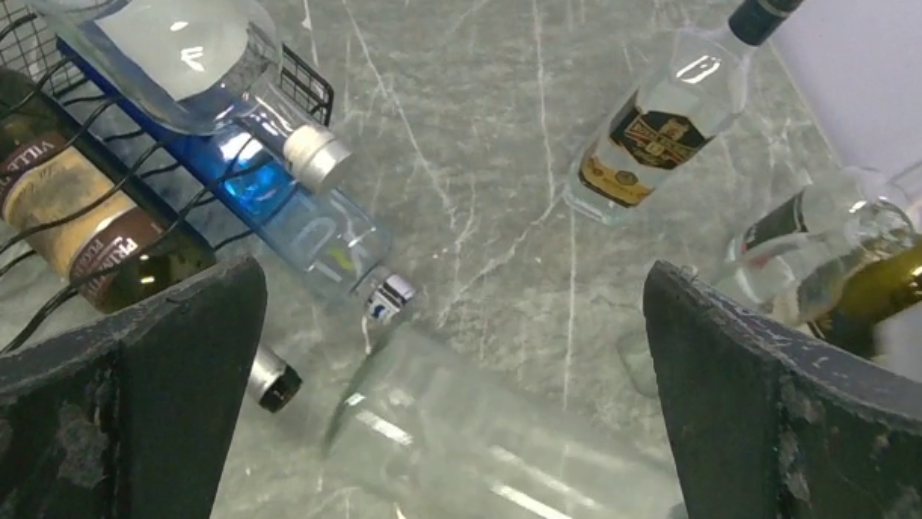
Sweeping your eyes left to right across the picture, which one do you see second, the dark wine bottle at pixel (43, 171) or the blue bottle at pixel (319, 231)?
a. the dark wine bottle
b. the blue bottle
b
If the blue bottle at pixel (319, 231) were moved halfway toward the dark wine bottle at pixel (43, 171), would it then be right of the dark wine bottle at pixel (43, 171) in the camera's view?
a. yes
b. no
a
